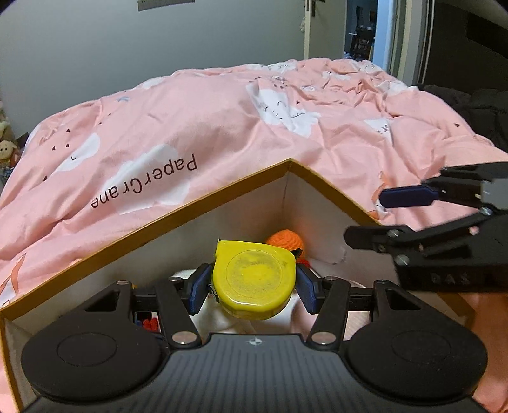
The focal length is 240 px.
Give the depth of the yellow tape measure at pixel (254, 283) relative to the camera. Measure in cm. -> That's 12.8 centimeters.
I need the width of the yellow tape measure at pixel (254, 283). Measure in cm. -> It measures about 4.8 centimeters.
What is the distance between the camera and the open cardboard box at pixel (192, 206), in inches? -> About 6.7 inches.
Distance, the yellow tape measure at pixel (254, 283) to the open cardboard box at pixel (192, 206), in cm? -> Best guess: 7.5 centimeters.
